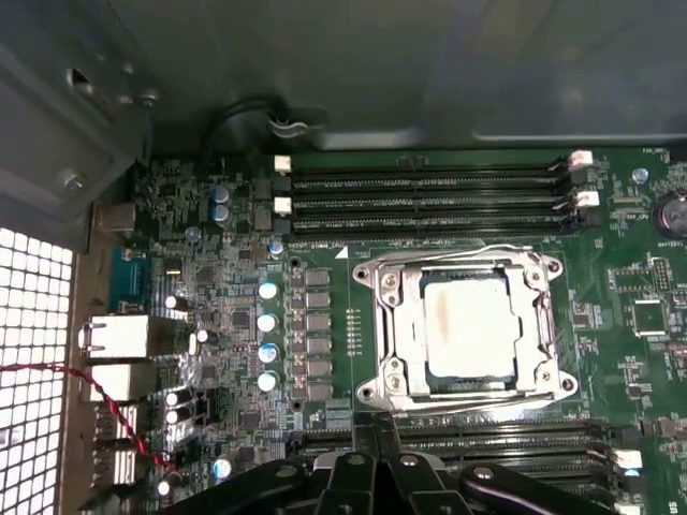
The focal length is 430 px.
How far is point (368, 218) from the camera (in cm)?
20.9
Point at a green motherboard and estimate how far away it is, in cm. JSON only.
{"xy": [323, 247], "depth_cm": 20.7}
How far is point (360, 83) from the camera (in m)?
0.17
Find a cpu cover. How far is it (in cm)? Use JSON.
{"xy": [542, 323], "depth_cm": 19.7}
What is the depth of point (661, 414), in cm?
19.7
